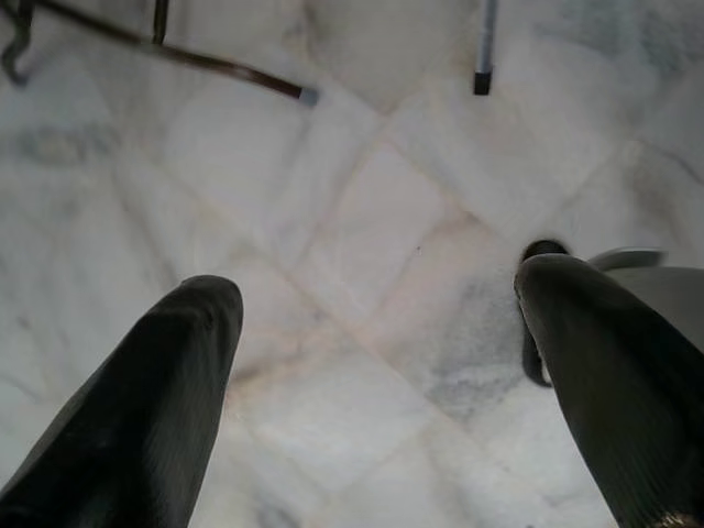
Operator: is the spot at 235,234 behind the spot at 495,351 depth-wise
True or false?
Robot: true
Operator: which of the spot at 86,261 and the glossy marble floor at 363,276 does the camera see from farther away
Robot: the spot at 86,261
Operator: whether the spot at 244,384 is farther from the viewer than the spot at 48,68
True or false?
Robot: false
